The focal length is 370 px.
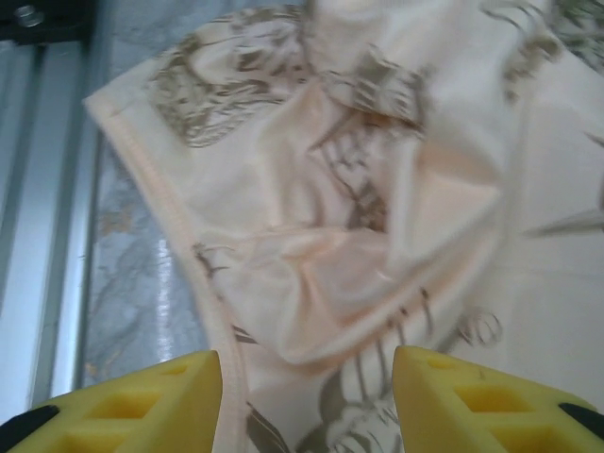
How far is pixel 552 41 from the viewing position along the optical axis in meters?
0.16

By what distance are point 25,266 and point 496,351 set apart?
23.2 centimetres

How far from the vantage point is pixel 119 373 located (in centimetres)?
16.8

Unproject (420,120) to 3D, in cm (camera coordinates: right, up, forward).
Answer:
(4.1, 3.7, 12.7)

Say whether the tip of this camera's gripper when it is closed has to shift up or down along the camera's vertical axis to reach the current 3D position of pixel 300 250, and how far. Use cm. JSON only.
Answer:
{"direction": "up", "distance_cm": 2.5}

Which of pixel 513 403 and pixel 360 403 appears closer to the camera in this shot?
pixel 513 403

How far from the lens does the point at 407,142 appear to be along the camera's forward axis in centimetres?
13.3

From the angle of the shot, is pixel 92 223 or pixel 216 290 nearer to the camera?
pixel 216 290

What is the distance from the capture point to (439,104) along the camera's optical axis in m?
0.12

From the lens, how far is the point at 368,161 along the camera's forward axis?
15.2 centimetres

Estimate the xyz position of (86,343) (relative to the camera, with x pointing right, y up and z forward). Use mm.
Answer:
(-103, -55, 173)

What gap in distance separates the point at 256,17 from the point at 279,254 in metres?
0.17

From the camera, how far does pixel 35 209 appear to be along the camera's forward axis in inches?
7.87

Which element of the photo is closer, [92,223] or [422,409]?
[422,409]

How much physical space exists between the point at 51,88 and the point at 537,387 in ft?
0.94

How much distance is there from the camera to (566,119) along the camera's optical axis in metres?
0.15

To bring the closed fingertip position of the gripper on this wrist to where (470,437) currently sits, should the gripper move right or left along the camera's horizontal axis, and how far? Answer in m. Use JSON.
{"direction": "right", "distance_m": 0.024}

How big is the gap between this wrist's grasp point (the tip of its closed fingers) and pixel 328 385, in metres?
0.05

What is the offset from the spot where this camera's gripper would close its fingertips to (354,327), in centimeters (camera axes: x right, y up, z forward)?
(1.8, -0.2, 4.4)

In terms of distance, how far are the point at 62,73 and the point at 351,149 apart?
20.3cm

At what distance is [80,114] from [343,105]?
6.54 inches

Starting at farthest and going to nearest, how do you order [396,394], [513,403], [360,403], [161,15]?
[161,15]
[360,403]
[396,394]
[513,403]

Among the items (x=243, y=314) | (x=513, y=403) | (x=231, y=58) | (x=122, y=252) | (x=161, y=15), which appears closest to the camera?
(x=513, y=403)

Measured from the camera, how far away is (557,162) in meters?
0.16

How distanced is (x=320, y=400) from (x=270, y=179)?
0.10 metres

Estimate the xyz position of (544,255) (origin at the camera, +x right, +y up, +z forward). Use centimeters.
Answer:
(10.6, -1.3, 16.1)

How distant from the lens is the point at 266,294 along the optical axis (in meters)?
0.15
